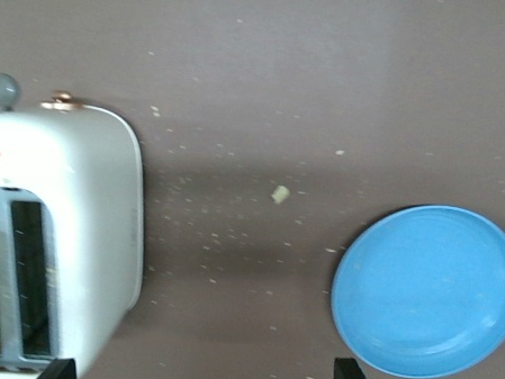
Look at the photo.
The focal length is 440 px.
1. If someone blew on the toaster from the side facing away from the middle of the photo, which way would it drift in the image, right or left?
right
2. Which side of the frame, right or left, holds the toaster?
left
